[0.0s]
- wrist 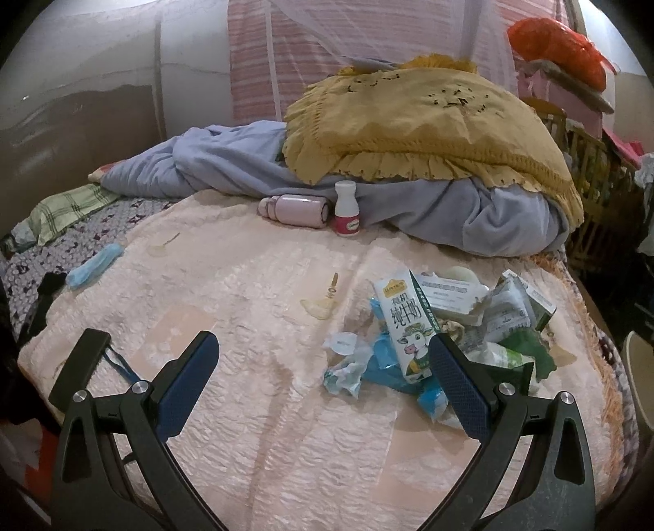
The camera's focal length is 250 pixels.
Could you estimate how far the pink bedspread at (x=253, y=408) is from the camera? It's roughly 22.2 centimeters from the lens.
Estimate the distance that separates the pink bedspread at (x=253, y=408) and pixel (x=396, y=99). 56.9 centimeters or so.
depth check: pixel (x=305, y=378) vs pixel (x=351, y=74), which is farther Pixel (x=351, y=74), I'd say.
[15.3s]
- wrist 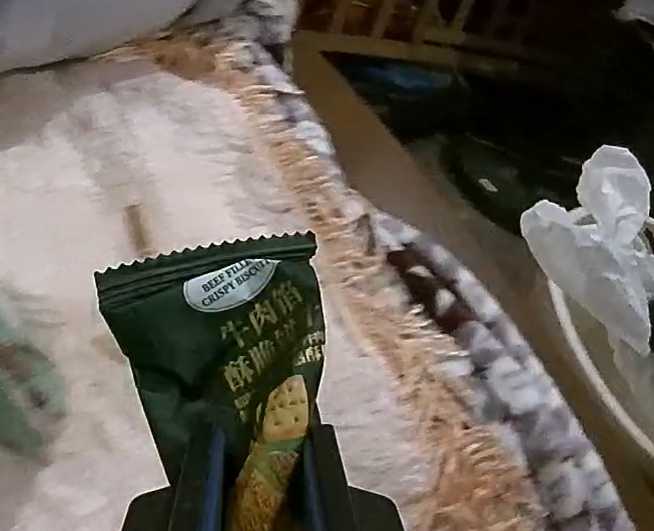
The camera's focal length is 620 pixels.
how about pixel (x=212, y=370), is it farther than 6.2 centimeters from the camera yes
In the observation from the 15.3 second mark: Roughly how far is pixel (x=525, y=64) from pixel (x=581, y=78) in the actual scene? Just about 17.3 centimeters.
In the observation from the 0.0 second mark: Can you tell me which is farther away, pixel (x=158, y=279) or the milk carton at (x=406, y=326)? Pixel (x=158, y=279) lies farther out.
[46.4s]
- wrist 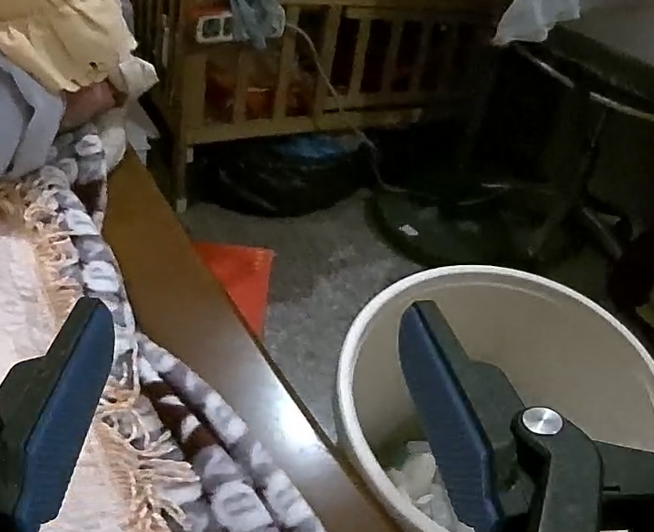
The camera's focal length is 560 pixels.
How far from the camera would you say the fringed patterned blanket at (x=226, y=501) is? 25.4 centimeters, roughly.
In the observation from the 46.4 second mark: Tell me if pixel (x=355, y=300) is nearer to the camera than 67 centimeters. no
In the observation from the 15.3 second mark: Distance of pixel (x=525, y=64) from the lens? 131.8 centimeters, roughly.
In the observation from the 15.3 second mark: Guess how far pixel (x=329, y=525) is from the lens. Maybe 8.8 centimeters.
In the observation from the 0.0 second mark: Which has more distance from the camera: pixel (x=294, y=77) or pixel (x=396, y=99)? Looks like pixel (x=294, y=77).
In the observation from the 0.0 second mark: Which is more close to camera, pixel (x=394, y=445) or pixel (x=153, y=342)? Pixel (x=394, y=445) sits closer.
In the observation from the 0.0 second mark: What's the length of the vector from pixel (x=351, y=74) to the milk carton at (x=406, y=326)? Somewhere around 61.9 centimeters.
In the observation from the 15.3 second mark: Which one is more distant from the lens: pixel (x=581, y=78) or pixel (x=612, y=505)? pixel (x=581, y=78)
